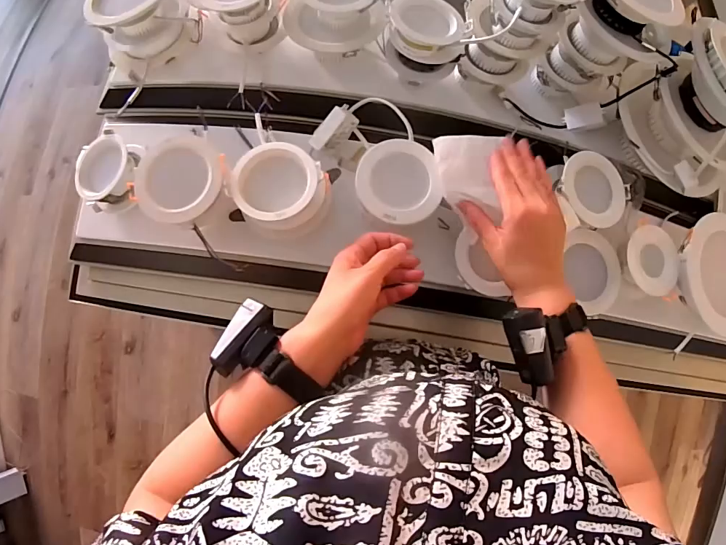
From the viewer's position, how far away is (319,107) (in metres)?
0.65

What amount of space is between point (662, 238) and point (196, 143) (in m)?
0.55

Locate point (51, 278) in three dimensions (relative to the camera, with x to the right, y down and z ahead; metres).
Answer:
(-1.077, -0.016, 1.277)

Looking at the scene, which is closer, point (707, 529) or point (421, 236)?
point (421, 236)

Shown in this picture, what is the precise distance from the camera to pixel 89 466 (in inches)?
46.97

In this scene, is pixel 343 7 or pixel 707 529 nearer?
pixel 343 7

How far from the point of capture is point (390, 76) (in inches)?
22.17

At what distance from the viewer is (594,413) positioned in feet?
1.12

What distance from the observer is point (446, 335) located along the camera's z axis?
79.0cm

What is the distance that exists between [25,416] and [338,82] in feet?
4.80

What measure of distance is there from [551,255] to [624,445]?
0.19m

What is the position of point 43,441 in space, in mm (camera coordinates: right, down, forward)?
(-1103, 527, 1158)

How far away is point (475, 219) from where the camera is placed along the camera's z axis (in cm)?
44.0

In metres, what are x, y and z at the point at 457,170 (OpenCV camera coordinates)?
(0.096, -0.107, 0.449)

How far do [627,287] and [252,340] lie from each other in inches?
17.56

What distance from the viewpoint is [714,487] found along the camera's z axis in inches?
53.88

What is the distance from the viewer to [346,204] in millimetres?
512

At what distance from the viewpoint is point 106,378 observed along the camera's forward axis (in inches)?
49.08

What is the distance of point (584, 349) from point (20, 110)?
71.85 inches

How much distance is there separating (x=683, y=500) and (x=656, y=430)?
17.53 inches
